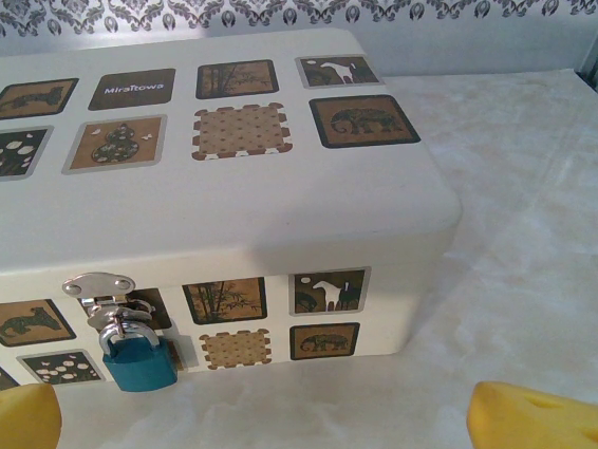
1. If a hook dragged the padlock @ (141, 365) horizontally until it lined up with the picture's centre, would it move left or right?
right
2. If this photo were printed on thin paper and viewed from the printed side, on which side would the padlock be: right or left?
left
